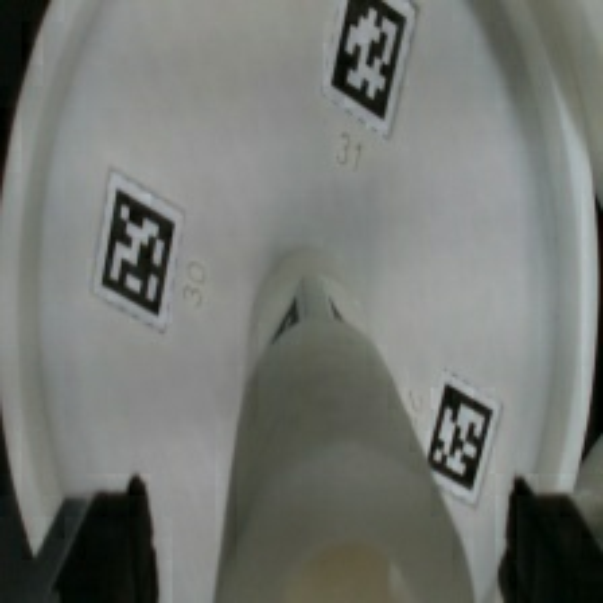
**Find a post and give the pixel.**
(337,432)

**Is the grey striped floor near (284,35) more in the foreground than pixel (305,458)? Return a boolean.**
I can't answer that: there isn't a grey striped floor in the photo.

